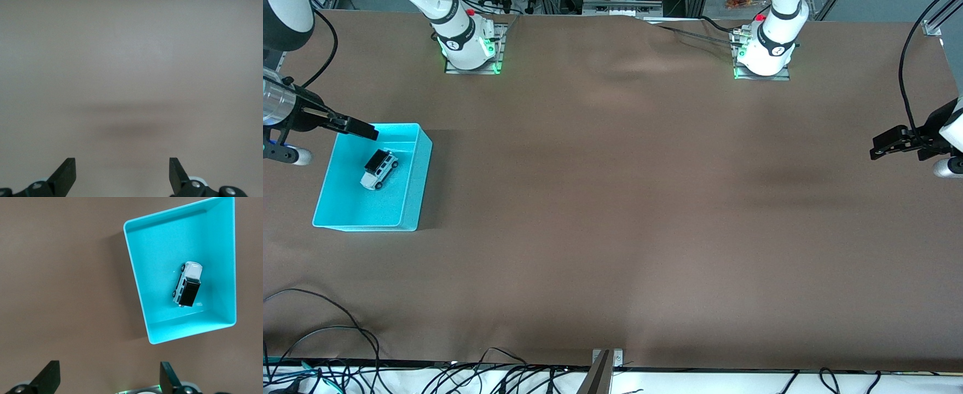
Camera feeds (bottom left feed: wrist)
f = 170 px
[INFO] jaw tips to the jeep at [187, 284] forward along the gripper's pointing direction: 0.31 m
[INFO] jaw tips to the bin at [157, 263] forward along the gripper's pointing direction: 0.35 m
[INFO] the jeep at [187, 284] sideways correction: Right 0.19 m
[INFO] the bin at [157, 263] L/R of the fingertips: Right
